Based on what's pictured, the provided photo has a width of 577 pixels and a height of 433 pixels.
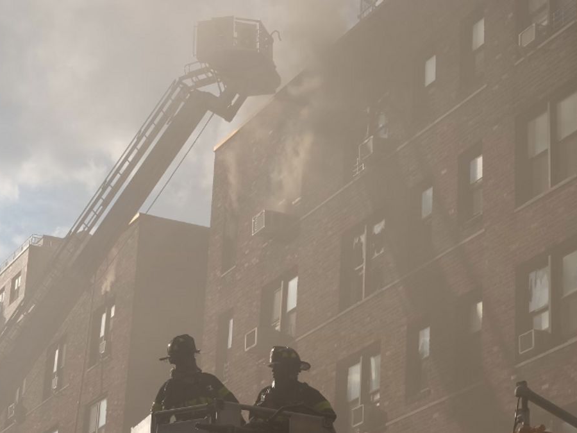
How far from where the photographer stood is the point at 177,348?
1476 centimetres

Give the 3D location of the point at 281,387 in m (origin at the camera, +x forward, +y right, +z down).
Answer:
(14.35, -0.07, 1.72)

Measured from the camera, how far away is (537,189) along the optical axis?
26.3m

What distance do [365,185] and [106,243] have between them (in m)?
7.83

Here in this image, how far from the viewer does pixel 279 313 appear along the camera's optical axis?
3497 centimetres

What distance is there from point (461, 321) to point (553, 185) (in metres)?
3.42

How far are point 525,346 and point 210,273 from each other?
15.6 meters

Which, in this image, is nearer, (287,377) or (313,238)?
(287,377)

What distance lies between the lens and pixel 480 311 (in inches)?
1059

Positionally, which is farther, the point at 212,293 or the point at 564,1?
the point at 212,293

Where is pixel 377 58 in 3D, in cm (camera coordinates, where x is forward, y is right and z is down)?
(3306, 205, -366)

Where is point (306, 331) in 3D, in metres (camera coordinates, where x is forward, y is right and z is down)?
(33.23, 0.42, 2.68)

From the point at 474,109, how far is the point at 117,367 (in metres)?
18.2

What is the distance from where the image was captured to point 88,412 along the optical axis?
4434 cm

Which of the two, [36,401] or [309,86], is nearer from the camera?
[309,86]

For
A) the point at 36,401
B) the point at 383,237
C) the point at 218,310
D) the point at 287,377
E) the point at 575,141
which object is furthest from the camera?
the point at 36,401

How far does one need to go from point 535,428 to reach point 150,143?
24.0 metres

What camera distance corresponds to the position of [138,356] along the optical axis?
42423 millimetres

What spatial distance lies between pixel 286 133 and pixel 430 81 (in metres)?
6.30

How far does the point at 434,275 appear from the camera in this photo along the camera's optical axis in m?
28.6

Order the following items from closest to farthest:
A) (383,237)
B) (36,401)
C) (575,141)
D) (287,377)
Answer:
(287,377) → (575,141) → (383,237) → (36,401)

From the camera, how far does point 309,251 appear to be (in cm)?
3401

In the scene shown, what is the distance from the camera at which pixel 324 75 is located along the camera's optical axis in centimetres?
3520
